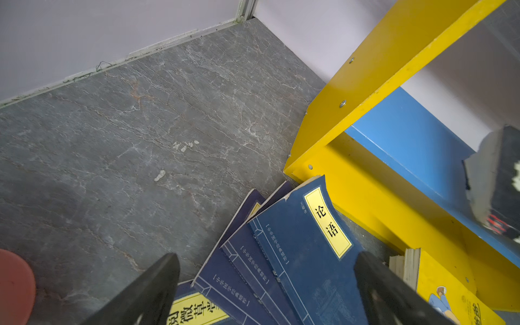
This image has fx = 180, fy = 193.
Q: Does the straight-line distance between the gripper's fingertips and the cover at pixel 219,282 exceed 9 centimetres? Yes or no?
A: yes
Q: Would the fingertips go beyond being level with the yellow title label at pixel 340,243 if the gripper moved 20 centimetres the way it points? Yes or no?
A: yes
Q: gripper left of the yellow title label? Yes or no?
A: yes
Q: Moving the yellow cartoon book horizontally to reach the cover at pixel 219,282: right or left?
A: left
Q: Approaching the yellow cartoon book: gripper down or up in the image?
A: down
